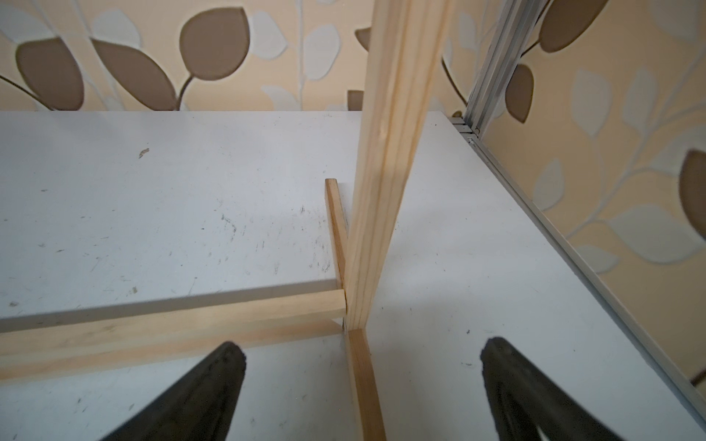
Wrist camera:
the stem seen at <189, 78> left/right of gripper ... left
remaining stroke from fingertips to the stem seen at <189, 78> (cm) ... 32
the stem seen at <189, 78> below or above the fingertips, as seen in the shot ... above
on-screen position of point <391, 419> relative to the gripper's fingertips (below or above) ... below
